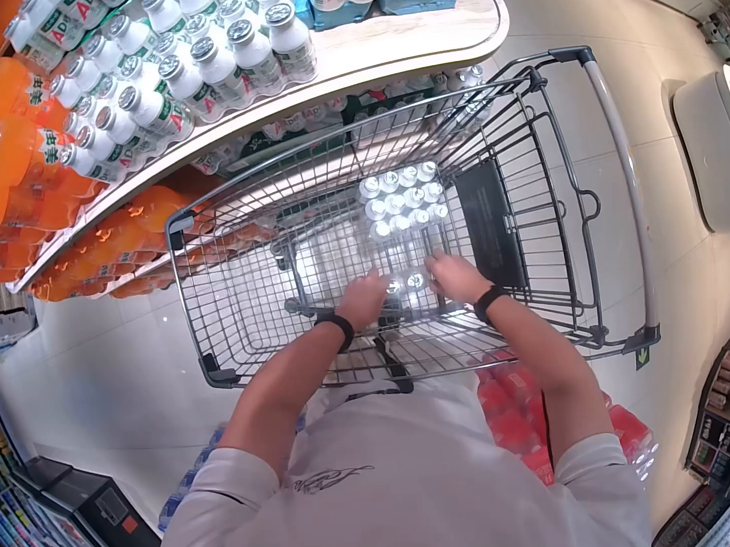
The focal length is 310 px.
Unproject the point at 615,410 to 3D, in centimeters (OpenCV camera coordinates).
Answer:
(70.4, 40.6, 61.0)

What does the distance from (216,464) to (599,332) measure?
1.805 feet

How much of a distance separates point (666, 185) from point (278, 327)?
1.986 meters

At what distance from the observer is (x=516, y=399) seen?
39.20 inches

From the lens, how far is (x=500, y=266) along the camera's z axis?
0.602 metres

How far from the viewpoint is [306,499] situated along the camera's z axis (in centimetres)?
20.8

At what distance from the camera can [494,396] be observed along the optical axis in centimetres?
102.8

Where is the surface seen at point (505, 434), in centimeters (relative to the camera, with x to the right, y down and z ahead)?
(41.8, 49.9, 79.0)

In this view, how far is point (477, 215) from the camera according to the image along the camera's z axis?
0.631 meters

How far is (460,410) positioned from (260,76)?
51.1 centimetres

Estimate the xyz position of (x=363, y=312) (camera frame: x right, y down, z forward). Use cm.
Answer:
(-0.3, 6.6, 52.7)

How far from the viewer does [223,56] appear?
0.913 feet

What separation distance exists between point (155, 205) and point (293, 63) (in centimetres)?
44.3

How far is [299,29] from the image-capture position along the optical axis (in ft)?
0.911

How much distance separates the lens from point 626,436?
512 millimetres

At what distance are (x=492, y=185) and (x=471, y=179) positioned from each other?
2.57 inches

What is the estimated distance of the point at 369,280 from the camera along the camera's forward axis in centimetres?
55.8
